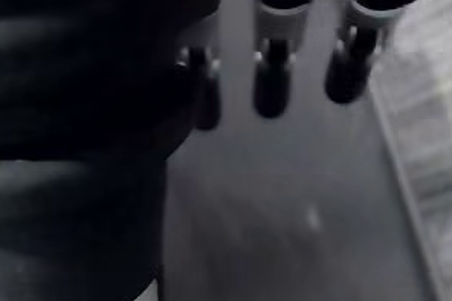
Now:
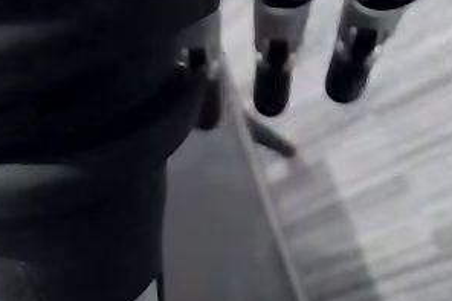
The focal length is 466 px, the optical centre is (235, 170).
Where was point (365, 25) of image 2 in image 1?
on the gripper
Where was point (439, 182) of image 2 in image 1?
out of view
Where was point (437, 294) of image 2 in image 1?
out of view
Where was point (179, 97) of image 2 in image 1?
on the gripper
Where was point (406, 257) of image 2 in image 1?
out of view
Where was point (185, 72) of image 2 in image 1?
on the gripper
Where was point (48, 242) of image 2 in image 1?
on the gripper
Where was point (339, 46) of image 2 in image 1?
on the gripper
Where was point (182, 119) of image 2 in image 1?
on the gripper
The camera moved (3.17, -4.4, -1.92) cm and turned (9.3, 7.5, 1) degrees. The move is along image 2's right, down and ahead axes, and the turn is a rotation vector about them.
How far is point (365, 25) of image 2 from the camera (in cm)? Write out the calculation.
Match in image 1: it moves with the camera, so can't triangulate
Estimated depth ~ 13.3 cm
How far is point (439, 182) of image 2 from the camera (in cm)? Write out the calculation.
Match in image 1: out of view, so can't triangulate
Estimated depth ~ 60.9 cm
